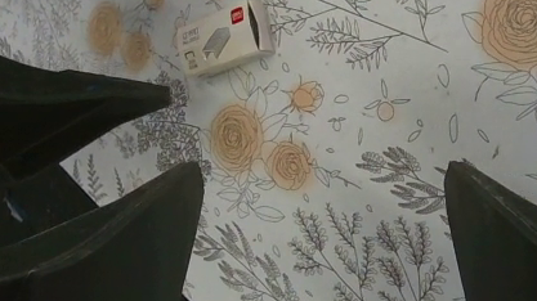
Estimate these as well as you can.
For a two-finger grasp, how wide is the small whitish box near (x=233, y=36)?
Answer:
About 3.1 centimeters.
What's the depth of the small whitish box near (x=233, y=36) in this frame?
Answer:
About 27.5 centimeters.
